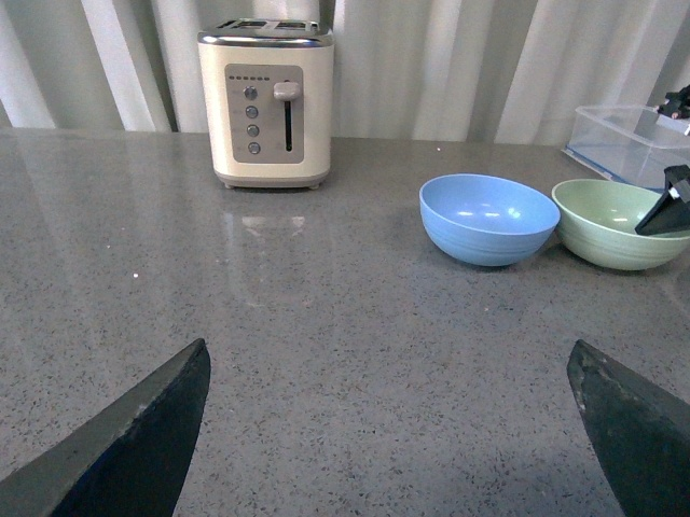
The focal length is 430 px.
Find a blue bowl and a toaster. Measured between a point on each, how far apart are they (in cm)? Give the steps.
Blue bowl: pixel (485, 220), depth ~ 47.6 cm
Toaster: pixel (266, 69), depth ~ 46.1 cm
Difference across the image ~ 28.9 cm
Depth difference = 47.6 - 46.1 = 1.5 cm
Total distance = sqrt(difference across the image**2 + depth difference**2) = sqrt(28.9**2 + 1.5**2) = 28.9 cm
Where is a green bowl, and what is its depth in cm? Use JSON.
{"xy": [602, 210], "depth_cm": 48.6}
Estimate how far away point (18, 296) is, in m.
0.357
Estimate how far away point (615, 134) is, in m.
0.647
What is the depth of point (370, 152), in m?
0.712
